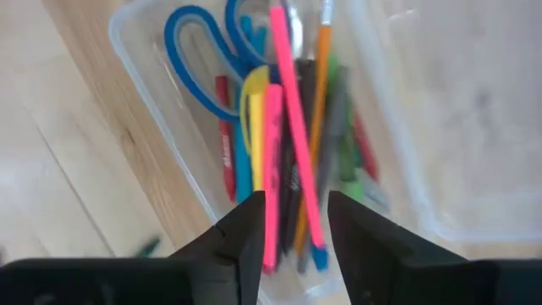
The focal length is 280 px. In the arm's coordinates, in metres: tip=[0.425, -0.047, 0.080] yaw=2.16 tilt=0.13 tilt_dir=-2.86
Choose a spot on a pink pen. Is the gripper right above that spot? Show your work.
Pink pen: pixel (291, 119)
Where the gripper would land: (286, 162)
Offset right in the image ≈ 0.002 m
Offset up in the image ≈ 0.026 m
Image right, in the arm's axes = (cos(yaw), sin(yaw)) = (cos(2.16), sin(2.16)) = (-0.556, 0.831)
Image up, in the arm's axes = (-sin(yaw), cos(yaw)) = (-0.831, -0.556)
Move = offset right × image right + offset up × image up = 0.002 × (-0.556, 0.831) + 0.026 × (-0.831, -0.556) = (-0.023, -0.013) m
Target = tip + move = (0.425, -0.047) + (-0.023, -0.013) = (0.402, -0.060) m
Length of the move = √((-0.023)² + (-0.013)²) = 0.026 m
Lined up (within 0.02 m)? 0.026 ≥ 0.02, so no
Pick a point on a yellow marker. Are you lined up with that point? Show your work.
Yellow marker: pixel (252, 110)
Where the gripper would land: (286, 162)
Offset right in the image ≈ -0.020 m
Offset up in the image ≈ 0.031 m
Image right, in the arm's axes = (cos(yaw), sin(yaw)) = (cos(2.16), sin(2.16)) = (-0.556, 0.831)
Image up, in the arm's axes = (-sin(yaw), cos(yaw)) = (-0.831, -0.556)
Move = offset right × image right + offset up × image up = -0.020 × (-0.556, 0.831) + 0.031 × (-0.831, -0.556) = (-0.015, -0.034) m
Target = tip + move = (0.425, -0.047) + (-0.015, -0.034) = (0.410, -0.081) m
Length of the move = √((-0.015)² + (-0.034)²) = 0.037 m
Lined up (within 0.02 m)? 0.037 ≥ 0.02, so no
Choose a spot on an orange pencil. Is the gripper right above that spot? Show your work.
Orange pencil: pixel (319, 93)
Where the gripper would land: (286, 162)
Offset right in the image ≈ 0.019 m
Offset up in the image ≈ 0.040 m
Image right, in the arm's axes = (cos(yaw), sin(yaw)) = (cos(2.16), sin(2.16)) = (-0.556, 0.831)
Image up, in the arm's axes = (-sin(yaw), cos(yaw)) = (-0.831, -0.556)
Move = offset right × image right + offset up × image up = 0.019 × (-0.556, 0.831) + 0.040 × (-0.831, -0.556) = (-0.044, -0.006) m
Target = tip + move = (0.425, -0.047) + (-0.044, -0.006) = (0.381, -0.053) m
Length of the move = √((-0.044)² + (-0.006)²) = 0.044 m
Lined up (within 0.02 m)? 0.044 ≥ 0.02, so no
